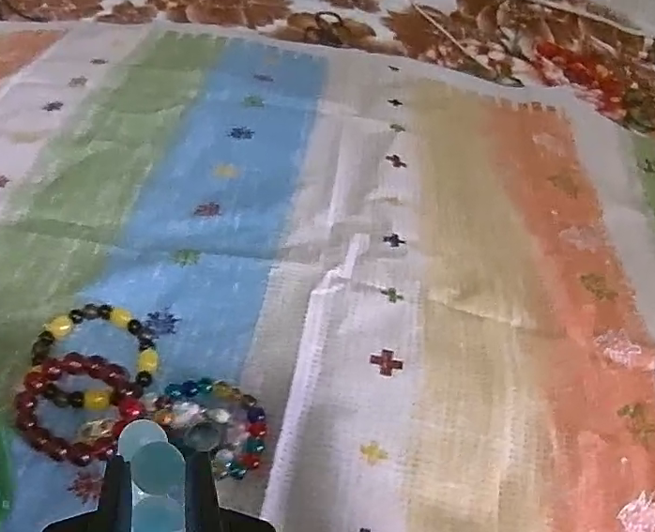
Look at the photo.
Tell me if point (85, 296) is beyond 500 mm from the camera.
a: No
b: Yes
a: No

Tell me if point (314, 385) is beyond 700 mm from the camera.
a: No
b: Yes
a: No

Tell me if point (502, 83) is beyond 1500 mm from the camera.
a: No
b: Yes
a: No

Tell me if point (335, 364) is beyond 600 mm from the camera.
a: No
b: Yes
a: No

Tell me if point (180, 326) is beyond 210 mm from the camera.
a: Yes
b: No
a: Yes

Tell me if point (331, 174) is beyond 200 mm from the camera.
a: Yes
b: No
a: Yes

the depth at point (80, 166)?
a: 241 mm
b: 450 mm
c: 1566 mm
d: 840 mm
b: 450 mm

